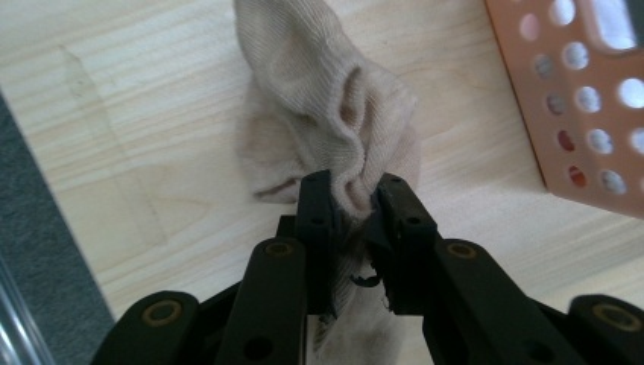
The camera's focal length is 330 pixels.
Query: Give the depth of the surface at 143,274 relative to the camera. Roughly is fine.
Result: 15 cm
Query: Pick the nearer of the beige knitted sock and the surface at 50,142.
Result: the beige knitted sock
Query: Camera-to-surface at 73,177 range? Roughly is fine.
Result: 14 cm
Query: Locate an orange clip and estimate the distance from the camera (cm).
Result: not in frame
